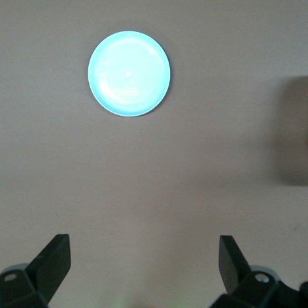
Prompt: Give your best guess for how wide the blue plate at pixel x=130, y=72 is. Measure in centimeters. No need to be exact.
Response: ~19 centimeters.

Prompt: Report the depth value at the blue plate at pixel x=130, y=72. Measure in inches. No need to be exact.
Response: ~23 inches.

